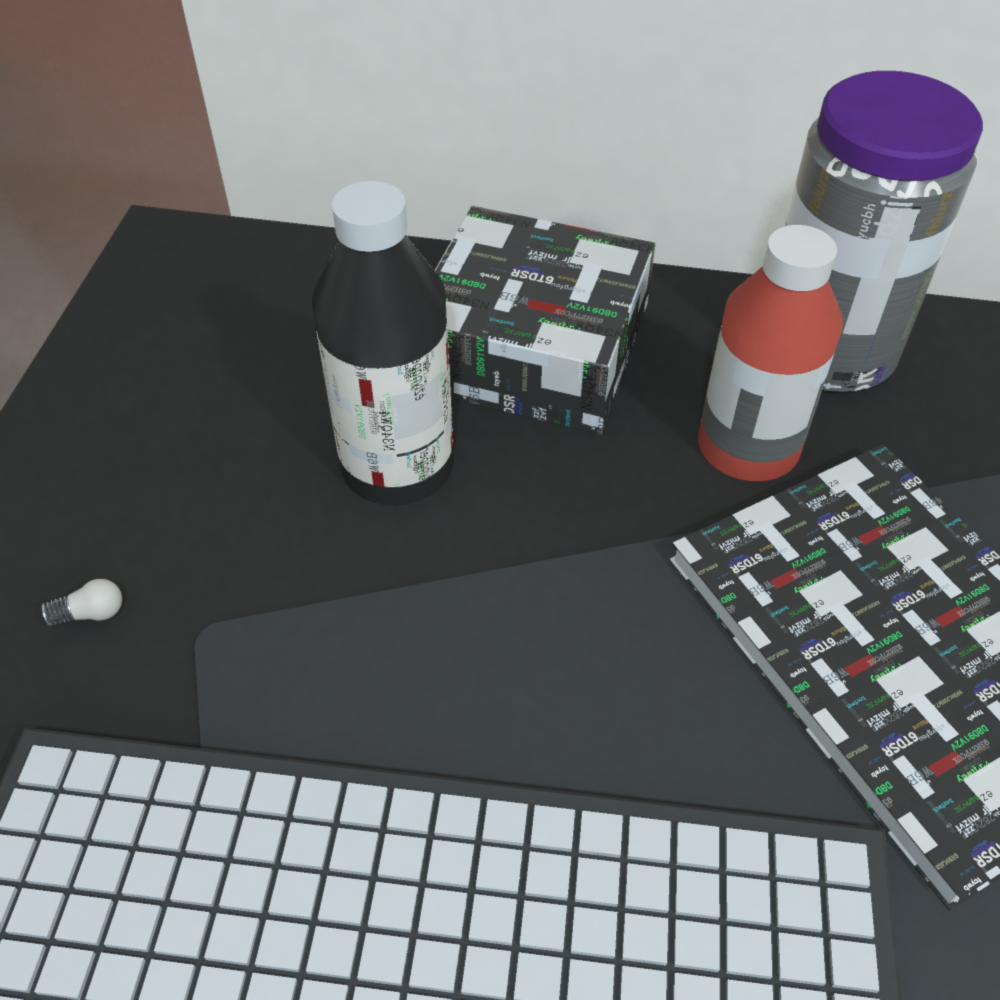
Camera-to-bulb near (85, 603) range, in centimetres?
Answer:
49.6
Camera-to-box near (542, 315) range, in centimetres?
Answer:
56.8
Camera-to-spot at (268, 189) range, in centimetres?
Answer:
88.2
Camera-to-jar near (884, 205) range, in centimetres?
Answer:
50.3
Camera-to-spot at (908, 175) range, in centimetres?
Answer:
49.2
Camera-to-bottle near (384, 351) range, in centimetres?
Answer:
47.0
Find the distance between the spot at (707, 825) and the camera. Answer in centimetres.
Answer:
43.1
